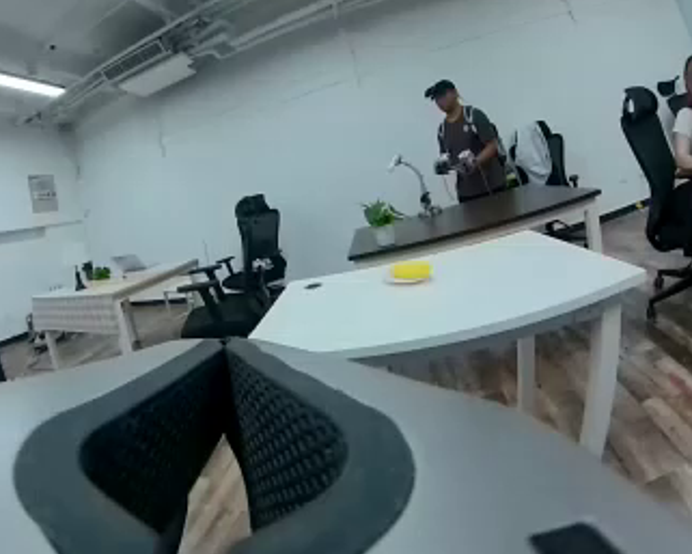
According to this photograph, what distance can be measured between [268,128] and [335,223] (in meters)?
1.329

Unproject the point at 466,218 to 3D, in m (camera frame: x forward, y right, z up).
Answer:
(1.741, 0.629, 0.275)

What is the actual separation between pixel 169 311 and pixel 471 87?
4161 mm

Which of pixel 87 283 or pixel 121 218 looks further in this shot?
pixel 121 218

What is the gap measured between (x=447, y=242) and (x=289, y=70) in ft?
9.350

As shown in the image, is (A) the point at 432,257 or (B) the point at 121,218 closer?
(A) the point at 432,257

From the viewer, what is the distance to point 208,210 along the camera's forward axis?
12.231 ft

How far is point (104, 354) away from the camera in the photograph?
2.601m

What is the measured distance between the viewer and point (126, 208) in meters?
3.865

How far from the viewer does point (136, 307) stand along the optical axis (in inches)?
150.44

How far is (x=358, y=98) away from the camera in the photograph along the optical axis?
3196 mm

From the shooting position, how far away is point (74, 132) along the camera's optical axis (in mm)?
3639

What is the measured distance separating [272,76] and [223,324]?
114.61 inches

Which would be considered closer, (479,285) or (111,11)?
(479,285)

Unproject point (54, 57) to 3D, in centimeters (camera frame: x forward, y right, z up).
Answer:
(217.3, -331.9, 249.7)

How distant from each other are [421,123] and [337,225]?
138.6cm

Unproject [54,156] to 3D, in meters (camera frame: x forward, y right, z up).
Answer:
(3.361, -4.346, 1.641)

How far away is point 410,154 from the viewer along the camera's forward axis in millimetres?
3332

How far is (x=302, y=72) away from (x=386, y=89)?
0.953 meters

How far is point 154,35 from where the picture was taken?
2103 millimetres

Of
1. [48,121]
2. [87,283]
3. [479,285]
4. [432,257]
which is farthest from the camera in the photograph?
[48,121]

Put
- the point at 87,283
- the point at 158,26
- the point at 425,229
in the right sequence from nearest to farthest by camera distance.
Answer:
the point at 425,229, the point at 87,283, the point at 158,26

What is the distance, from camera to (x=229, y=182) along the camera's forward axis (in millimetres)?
3607
